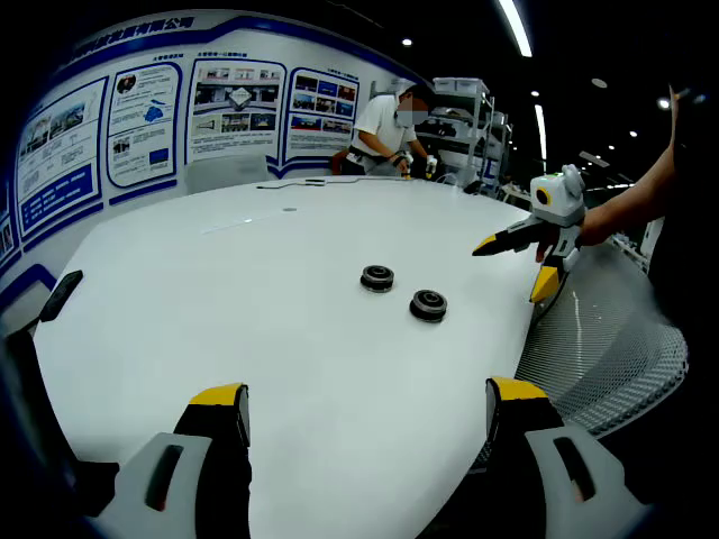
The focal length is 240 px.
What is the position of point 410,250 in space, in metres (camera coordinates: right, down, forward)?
(0.086, -0.047, 0.437)

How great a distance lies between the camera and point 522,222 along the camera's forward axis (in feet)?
1.022

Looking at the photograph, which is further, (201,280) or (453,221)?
(453,221)

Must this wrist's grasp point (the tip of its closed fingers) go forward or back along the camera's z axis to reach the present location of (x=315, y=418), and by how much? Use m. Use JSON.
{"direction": "forward", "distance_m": 0.034}

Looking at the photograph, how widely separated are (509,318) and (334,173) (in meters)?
2.714

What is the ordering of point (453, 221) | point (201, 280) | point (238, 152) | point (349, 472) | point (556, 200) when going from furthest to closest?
1. point (238, 152)
2. point (453, 221)
3. point (201, 280)
4. point (556, 200)
5. point (349, 472)

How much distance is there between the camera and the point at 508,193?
4367mm

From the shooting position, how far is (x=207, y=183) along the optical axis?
84.6cm

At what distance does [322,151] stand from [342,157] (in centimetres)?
24.0

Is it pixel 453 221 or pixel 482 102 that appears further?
pixel 482 102

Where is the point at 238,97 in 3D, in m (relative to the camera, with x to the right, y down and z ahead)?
(-1.124, -1.602, 1.452)

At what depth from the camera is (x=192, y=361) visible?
16.8cm

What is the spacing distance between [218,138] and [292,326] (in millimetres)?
2183

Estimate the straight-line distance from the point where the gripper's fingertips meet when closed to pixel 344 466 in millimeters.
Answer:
68

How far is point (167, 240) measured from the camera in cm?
38.2

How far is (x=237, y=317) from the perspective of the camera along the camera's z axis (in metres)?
0.231

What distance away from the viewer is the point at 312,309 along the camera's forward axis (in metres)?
0.261

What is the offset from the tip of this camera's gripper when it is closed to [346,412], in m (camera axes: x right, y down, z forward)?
(-0.017, 0.044, 0.042)

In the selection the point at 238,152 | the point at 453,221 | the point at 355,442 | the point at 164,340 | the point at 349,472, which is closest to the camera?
the point at 349,472

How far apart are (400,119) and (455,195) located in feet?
2.483

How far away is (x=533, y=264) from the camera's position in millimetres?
469

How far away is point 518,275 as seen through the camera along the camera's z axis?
1.311ft

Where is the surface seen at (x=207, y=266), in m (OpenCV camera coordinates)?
(-0.245, -0.015, 0.313)

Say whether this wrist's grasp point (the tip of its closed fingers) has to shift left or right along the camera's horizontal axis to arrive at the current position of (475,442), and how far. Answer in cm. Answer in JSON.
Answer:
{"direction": "right", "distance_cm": 8.1}

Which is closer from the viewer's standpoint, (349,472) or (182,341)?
(349,472)

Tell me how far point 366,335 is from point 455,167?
9.445 feet

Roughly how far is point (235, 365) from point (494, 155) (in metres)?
3.893
